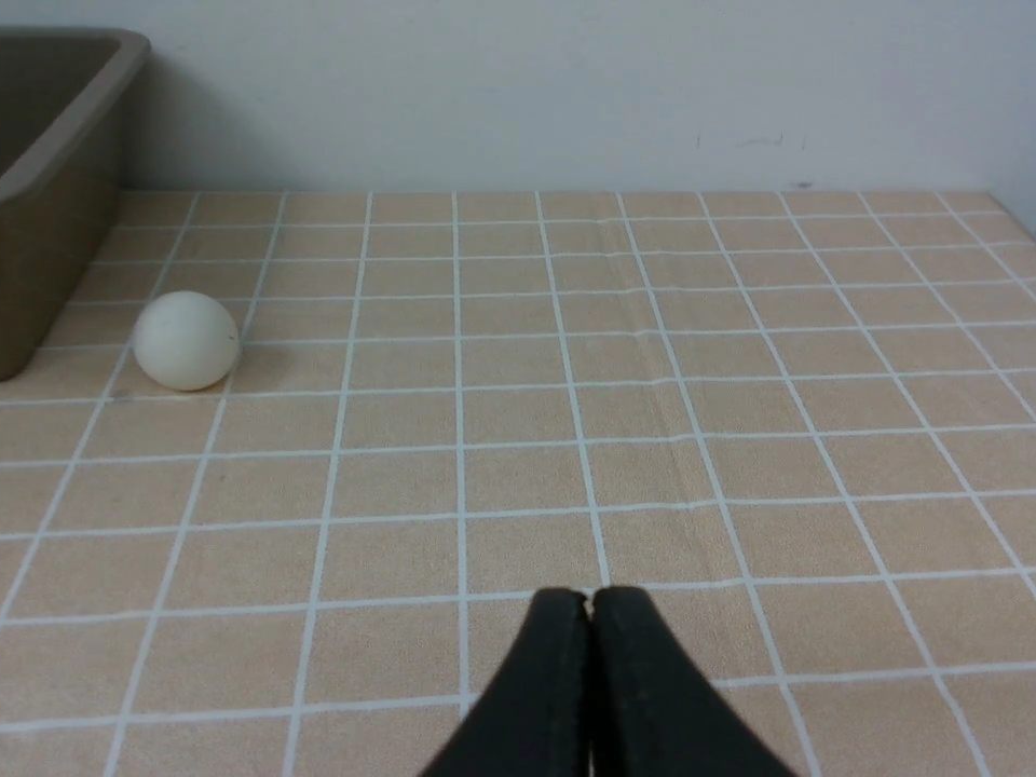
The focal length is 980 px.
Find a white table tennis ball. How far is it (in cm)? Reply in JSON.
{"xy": [183, 330], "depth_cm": 39.1}
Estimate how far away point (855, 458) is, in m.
0.38
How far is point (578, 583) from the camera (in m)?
0.33
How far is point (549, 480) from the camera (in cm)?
37.0
